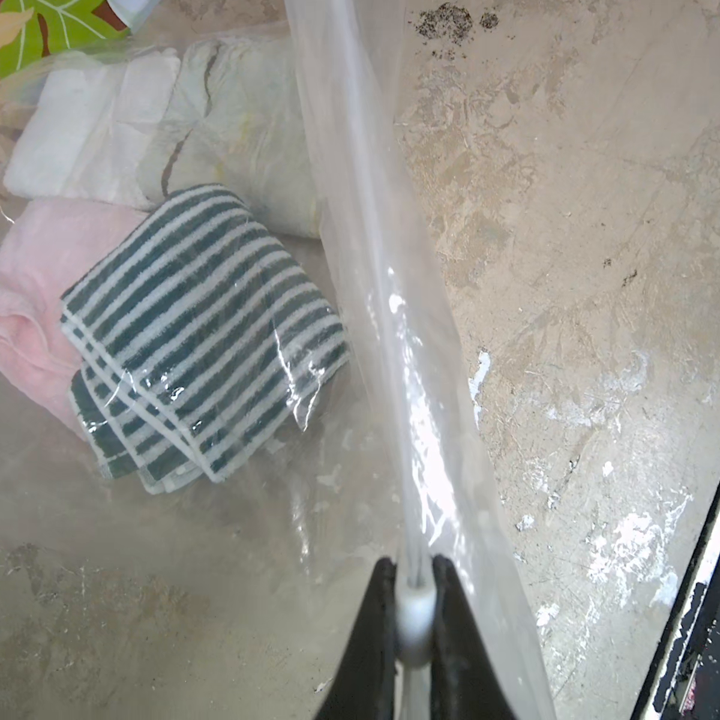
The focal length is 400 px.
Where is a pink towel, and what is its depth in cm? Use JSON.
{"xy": [63, 233], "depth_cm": 35.6}
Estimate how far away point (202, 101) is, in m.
0.384
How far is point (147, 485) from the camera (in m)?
0.308
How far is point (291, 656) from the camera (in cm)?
29.8
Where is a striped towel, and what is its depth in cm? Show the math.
Location: (203, 328)
Edge pixels: (91, 444), (294, 259)
Size in the image = √((294 − 91)² + (444 − 259)²) = 275 px
Physical size ≈ 20.0 cm
Depth = focal length × physical size ÷ size in the image = 400 × 20.0 ÷ 275 = 29.1 cm
